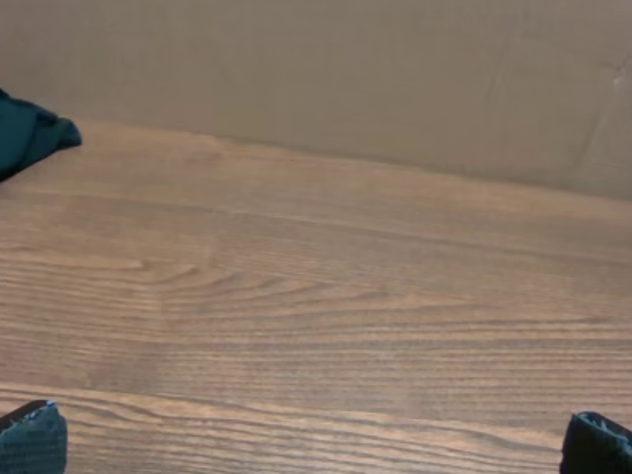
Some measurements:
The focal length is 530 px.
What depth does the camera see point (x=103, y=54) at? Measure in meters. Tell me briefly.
From the viewpoint of this photo, point (x=103, y=54) is 0.554 m away.
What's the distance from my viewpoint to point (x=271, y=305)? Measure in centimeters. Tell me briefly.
The estimated depth of point (x=271, y=305) from the camera is 36.9 cm.
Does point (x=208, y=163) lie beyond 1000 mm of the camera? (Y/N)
N
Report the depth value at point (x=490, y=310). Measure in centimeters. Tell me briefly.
Measured from the camera, point (x=490, y=310) is 41.0 cm away.
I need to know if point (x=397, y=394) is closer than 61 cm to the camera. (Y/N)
Y
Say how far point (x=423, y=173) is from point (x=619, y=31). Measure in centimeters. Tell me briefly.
The estimated distance from point (x=619, y=31) to point (x=423, y=173) is 25.6 cm.
